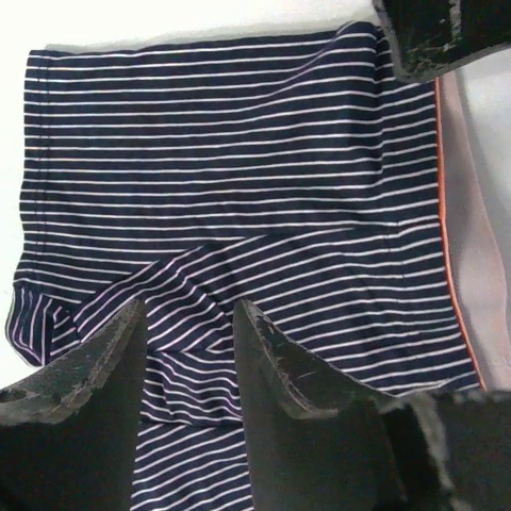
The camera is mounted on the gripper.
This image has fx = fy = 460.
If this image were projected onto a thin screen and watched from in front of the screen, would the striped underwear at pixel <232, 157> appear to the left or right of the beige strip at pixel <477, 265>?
left

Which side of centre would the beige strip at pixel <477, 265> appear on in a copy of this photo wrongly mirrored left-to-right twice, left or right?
right

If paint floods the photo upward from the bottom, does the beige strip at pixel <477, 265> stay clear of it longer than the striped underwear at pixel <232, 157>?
no

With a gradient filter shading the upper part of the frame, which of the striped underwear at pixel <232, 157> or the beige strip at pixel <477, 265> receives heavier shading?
the striped underwear

